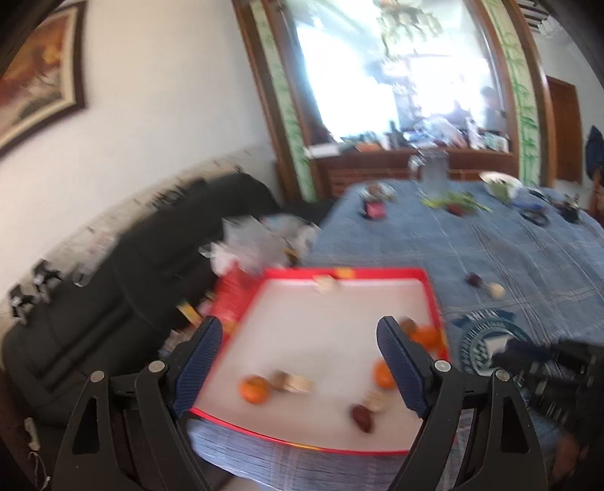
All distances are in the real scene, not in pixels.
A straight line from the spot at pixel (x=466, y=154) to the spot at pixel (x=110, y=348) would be 174.2 centimeters long.
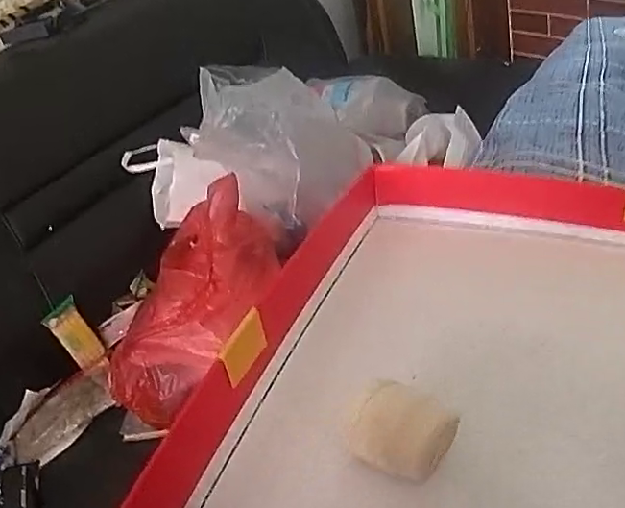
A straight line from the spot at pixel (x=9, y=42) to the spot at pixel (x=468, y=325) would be 101.1 centimeters long.
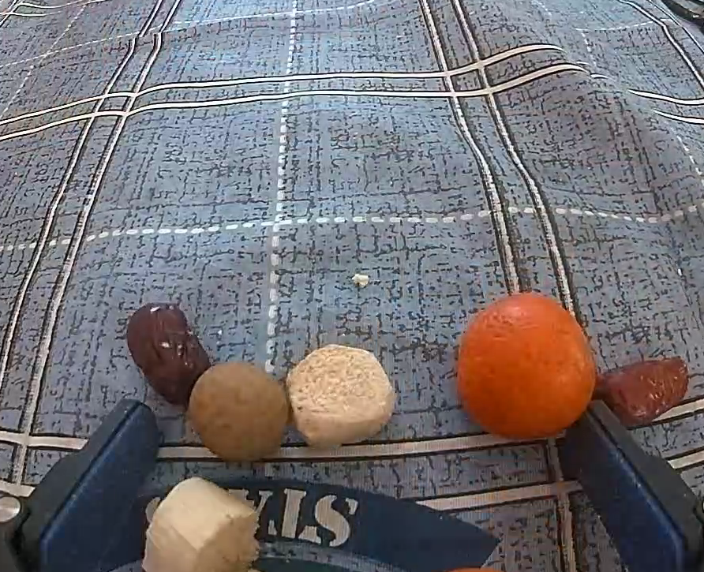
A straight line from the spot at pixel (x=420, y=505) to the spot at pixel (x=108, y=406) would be 8.1 centimeters long.
